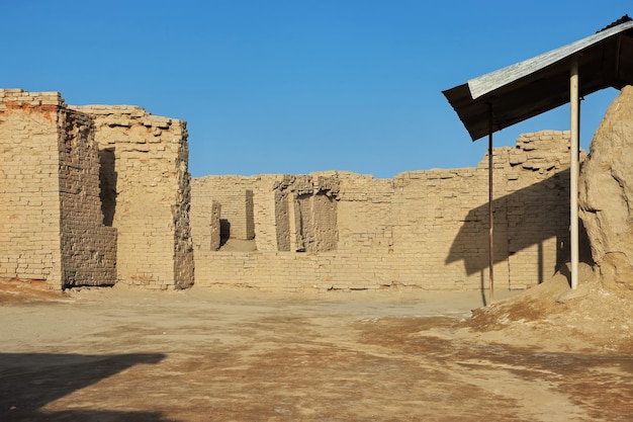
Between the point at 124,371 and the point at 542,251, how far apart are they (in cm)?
1083

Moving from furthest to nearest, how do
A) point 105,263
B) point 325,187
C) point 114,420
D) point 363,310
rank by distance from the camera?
point 325,187, point 105,263, point 363,310, point 114,420

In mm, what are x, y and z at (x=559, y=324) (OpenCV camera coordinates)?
(3061, 1425, 8758)

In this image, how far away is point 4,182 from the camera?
14578 mm

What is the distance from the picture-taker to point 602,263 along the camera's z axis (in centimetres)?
888

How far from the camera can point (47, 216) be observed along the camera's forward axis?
14.4 metres

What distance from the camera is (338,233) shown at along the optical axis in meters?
24.5

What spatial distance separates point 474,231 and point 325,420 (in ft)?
37.9

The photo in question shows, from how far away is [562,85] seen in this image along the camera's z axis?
11117mm

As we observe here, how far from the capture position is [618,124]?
9.02 meters

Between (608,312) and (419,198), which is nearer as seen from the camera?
(608,312)

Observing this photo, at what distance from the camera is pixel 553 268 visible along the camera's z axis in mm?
15180

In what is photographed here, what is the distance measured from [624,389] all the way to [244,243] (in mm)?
21020

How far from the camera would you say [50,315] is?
1170cm

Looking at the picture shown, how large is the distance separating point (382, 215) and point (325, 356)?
602 inches

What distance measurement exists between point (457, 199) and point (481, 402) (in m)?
11.0

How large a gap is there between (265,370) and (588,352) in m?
3.73

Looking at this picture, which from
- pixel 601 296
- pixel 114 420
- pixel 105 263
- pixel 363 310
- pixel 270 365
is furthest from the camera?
pixel 105 263

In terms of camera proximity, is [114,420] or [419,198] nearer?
[114,420]

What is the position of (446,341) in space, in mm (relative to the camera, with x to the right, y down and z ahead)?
(1713, 1719, 9172)

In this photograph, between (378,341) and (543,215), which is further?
(543,215)

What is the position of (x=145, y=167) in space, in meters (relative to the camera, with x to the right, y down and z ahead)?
(-4.23, -1.07, 17.17)

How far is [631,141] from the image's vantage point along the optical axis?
28.9 ft
